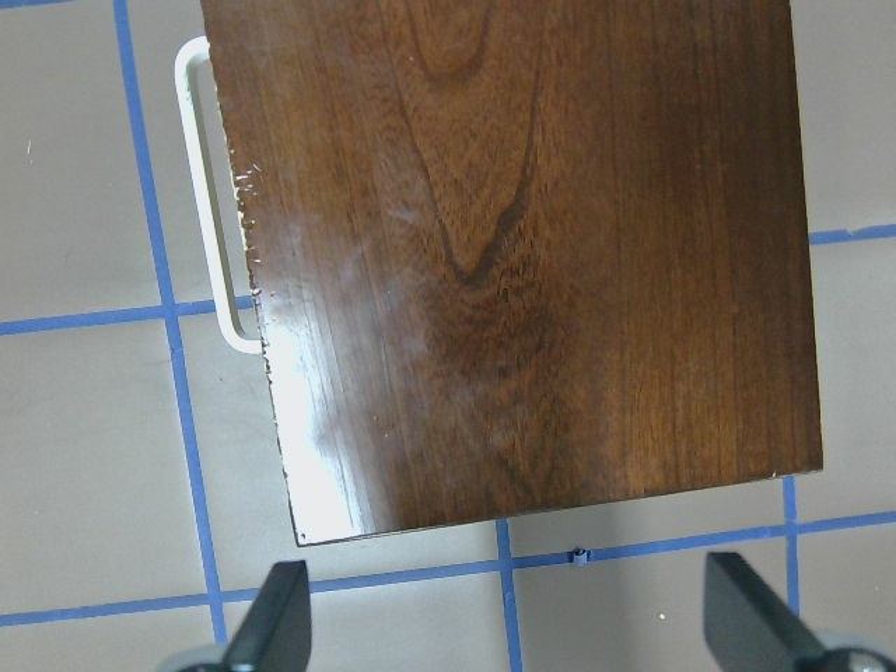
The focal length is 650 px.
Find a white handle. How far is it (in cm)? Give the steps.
Location: (193, 52)
Opposite edges: (187, 43), (242, 352)
Size in the image = √((242 − 187)² + (352 − 43)²) = 314 px
Actual size ≈ 16.2 cm
Distance from the camera = focal length × actual size ÷ size in the image = 650 × 16.2 ÷ 314 = 33.5 cm
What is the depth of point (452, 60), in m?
0.286
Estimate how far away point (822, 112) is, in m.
0.497
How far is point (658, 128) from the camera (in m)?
0.292
